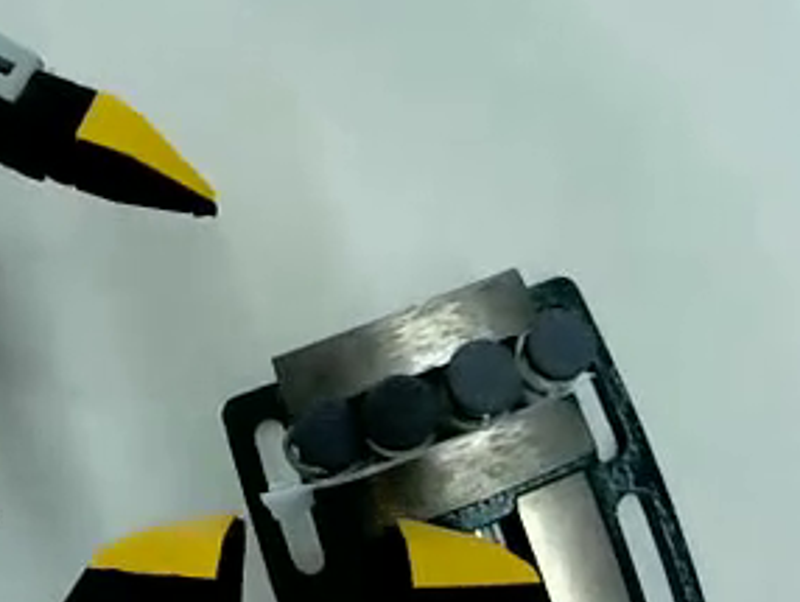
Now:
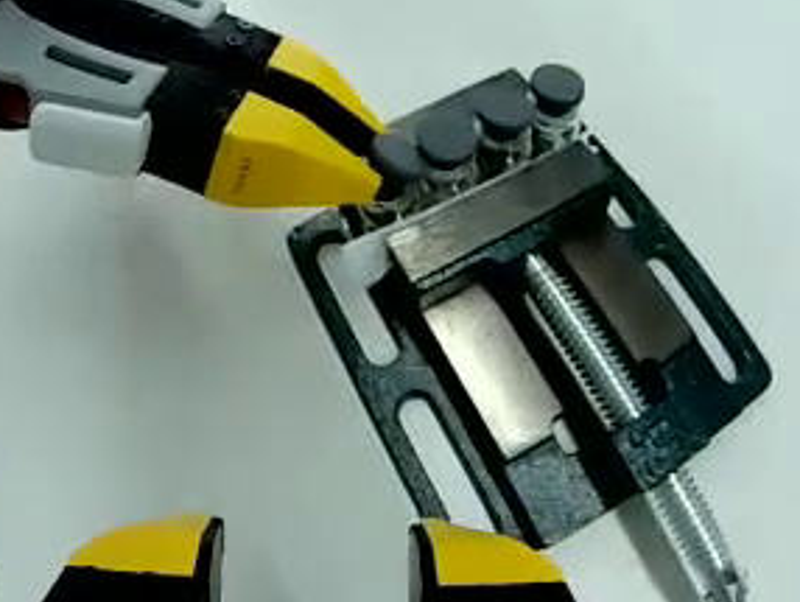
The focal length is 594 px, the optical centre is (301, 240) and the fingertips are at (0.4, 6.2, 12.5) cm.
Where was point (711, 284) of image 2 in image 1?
[676, 526]
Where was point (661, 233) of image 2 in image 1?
[641, 462]
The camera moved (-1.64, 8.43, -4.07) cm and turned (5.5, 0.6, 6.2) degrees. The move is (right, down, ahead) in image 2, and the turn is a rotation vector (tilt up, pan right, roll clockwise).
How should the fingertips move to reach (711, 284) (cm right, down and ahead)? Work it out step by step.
Same point in image 1: (676, 526)
Lens distortion: too large to triangulate
Estimated depth ≈ 18.8 cm
Right of the camera ≈ 15.7 cm
Down from the camera ≈ 1.7 cm
From the fingertips = (right, down, depth) − fingertips = (15.7, 1.7, 18.8) − (0.4, 6.2, 12.5) = (15.3, -4.5, 6.3) cm
Between the fingers? no
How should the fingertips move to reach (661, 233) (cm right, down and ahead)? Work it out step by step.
Same point in image 1: (641, 462)
Lens distortion: too large to triangulate
Estimated depth ≈ 20.3 cm
Right of the camera ≈ 14.2 cm
Down from the camera ≈ -0.3 cm
From the fingertips = (right, down, depth) − fingertips = (14.2, -0.3, 20.3) − (0.4, 6.2, 12.5) = (13.8, -6.5, 7.8) cm
Between the fingers? no
